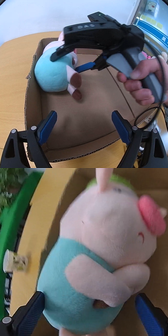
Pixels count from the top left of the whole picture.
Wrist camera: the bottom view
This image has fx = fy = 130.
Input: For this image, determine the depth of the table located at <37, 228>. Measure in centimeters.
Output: 40.3 cm
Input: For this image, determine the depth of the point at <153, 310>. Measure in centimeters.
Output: 7.7 cm
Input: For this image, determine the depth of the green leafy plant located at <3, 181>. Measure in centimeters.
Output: 72.6 cm
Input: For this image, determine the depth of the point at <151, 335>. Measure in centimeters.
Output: 6.8 cm
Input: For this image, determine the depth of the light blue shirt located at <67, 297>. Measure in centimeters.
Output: 9.7 cm
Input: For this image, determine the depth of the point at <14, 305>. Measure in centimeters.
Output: 44.4 cm
